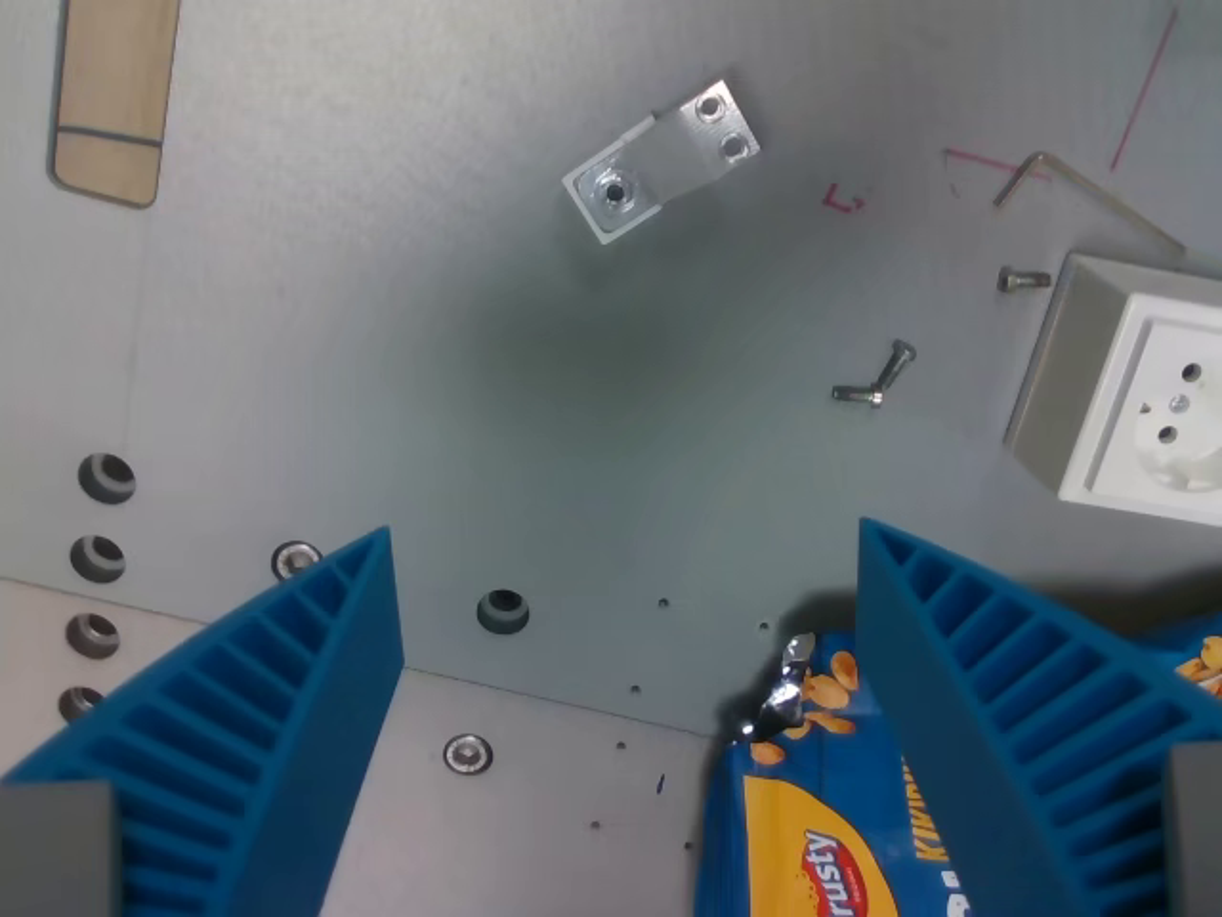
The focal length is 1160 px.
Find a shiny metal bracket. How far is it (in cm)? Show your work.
Position in the image: (663, 159)
Endpoints: (579, 209), (741, 113)
Span in the image = √((741 − 579)² + (209 − 113)²) = 188 px
Real span ≈ 4.7 cm
Depth = focal length × real span / span in the image = 1160 × 4.7 / 188 = 29.0 cm
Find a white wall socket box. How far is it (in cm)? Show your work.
Position in the image: (1146, 392)
Endpoints: (1109, 509), (1148, 268)
Span in the image = √((1148 − 1109)² + (509 − 268)²) = 244 px
Real span ≈ 6.4 cm
Depth = focal length × real span / span in the image = 1160 × 6.4 / 244 = 30.4 cm
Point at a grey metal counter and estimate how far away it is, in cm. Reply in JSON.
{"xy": [382, 383], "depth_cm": 33.0}
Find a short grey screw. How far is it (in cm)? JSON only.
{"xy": [1024, 279], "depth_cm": 31.9}
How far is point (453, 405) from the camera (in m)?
0.333
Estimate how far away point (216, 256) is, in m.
0.315
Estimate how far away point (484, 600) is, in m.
0.360
